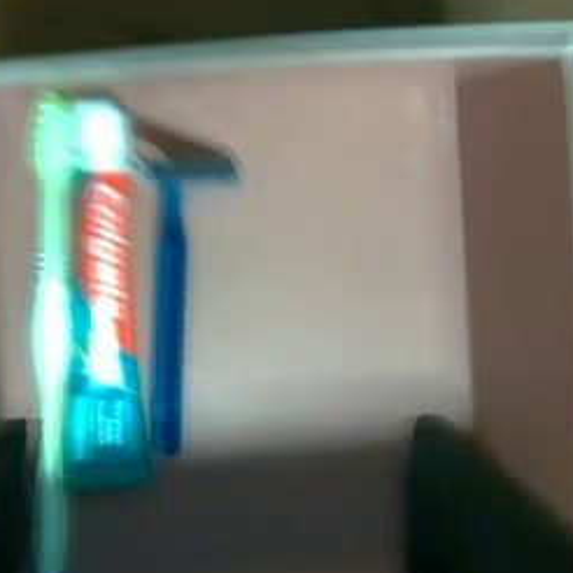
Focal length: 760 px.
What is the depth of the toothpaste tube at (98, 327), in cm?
29.7
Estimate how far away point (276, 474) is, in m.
0.303
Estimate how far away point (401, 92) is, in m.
0.299
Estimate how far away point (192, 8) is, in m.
0.291
